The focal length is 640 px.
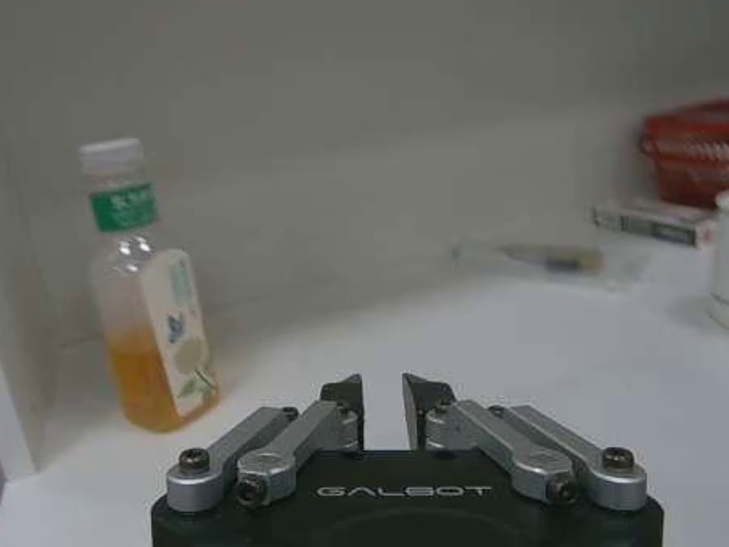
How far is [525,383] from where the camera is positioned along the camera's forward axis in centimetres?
45.0

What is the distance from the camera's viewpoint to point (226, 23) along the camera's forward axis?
0.592m

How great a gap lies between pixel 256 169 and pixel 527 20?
344 mm

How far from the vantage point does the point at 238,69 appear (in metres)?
0.608

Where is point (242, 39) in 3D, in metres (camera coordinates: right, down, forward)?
(-0.119, -0.227, 0.601)

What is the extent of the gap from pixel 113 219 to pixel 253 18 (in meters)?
0.301

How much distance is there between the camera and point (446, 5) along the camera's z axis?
65.9 cm

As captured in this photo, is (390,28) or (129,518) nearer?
(129,518)

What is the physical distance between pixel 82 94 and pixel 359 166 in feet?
0.915

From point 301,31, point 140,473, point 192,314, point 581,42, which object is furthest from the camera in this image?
point 581,42

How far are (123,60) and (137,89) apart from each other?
0.028 m

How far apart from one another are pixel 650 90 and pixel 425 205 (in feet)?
1.086

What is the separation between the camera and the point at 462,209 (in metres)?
0.729

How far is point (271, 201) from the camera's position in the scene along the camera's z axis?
65.2 cm

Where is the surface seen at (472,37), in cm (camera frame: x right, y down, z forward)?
(11.7, -25.6, 67.9)

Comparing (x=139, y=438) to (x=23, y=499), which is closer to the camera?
(x=23, y=499)

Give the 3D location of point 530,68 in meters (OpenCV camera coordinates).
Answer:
(0.188, -0.233, 0.714)

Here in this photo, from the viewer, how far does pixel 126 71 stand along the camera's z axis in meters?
0.575

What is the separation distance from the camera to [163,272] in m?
0.404

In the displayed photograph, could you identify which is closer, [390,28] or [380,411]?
[380,411]

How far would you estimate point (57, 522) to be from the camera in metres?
0.358

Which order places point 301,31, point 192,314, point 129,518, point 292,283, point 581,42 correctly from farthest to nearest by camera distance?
1. point 581,42
2. point 292,283
3. point 301,31
4. point 192,314
5. point 129,518

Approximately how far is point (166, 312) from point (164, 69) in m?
0.287
